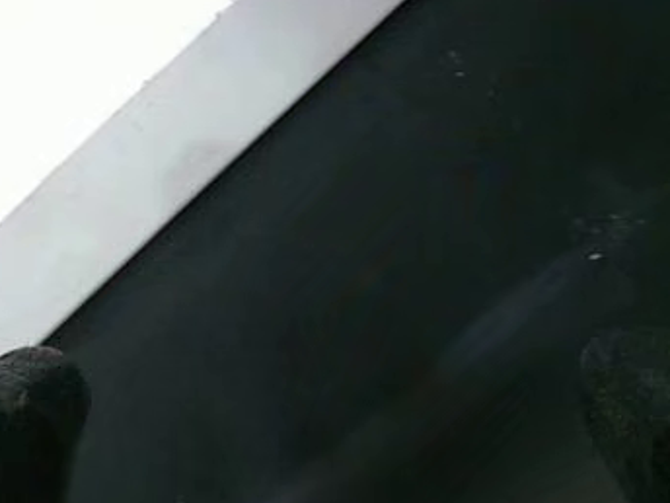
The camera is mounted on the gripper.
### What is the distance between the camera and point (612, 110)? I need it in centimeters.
16.5 cm

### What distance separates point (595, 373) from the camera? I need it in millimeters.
97 mm

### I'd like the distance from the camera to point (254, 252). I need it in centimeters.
18.0 cm

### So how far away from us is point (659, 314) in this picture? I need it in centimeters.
15.3 cm

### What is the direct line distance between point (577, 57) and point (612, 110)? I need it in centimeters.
1.6 cm

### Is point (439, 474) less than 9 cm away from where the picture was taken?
no

